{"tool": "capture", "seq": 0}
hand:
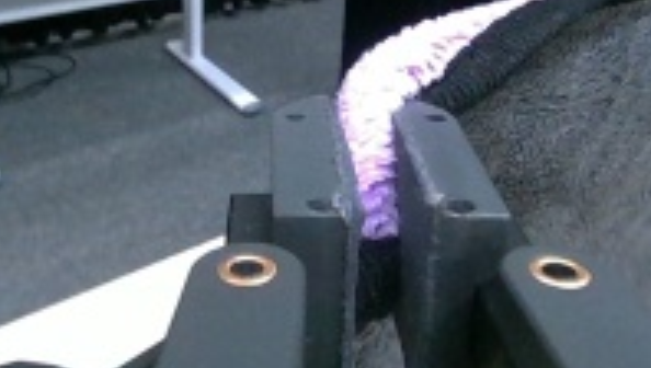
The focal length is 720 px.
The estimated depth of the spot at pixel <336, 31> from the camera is 2.70 m.
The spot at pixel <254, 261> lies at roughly 0.07 m from the camera.
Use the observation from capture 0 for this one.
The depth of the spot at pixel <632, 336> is 0.06 m.
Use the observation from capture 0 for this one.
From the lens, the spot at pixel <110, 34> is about 2.49 m away.
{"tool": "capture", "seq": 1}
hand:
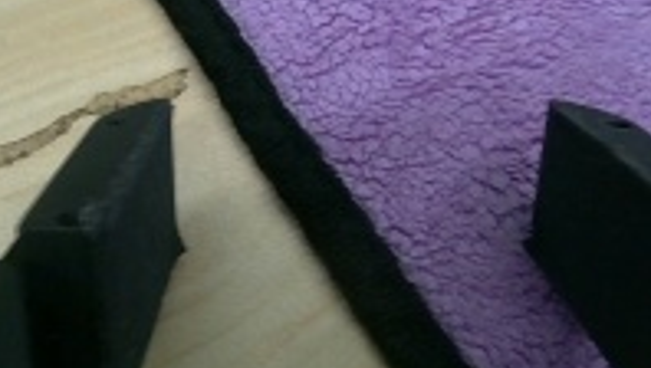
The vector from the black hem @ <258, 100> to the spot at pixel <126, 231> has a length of 0.05 m.
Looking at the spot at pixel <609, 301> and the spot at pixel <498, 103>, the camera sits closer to the spot at pixel <609, 301>.
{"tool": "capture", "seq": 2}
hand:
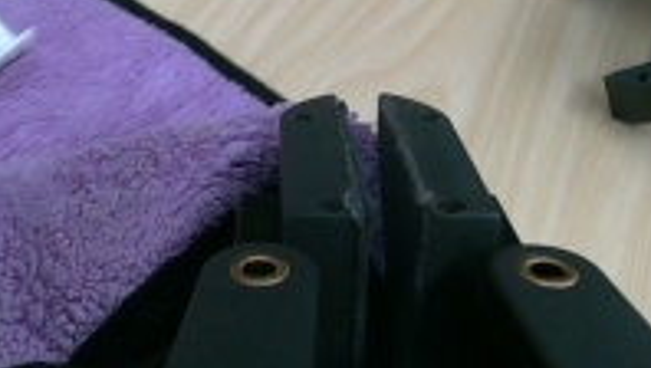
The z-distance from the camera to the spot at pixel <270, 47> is 0.22 m.
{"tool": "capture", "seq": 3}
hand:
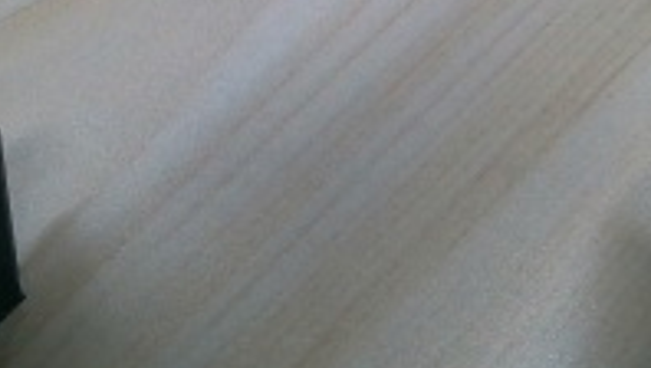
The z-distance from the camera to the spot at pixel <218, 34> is 0.11 m.
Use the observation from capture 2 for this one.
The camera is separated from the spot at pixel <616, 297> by 0.07 m.
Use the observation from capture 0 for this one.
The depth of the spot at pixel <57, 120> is 2.00 m.
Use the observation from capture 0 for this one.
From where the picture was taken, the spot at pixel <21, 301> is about 1.44 m away.
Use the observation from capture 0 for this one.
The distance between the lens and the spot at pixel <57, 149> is 1.88 m.
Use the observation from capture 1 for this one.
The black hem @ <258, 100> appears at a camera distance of 0.12 m.
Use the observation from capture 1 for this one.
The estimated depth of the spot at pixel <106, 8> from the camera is 0.13 m.
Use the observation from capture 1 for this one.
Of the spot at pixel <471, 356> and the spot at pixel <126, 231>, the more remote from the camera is the spot at pixel <471, 356>.
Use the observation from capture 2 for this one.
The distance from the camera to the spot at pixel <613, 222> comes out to 0.23 m.
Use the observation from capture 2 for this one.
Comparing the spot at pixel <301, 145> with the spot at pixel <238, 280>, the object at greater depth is the spot at pixel <301, 145>.
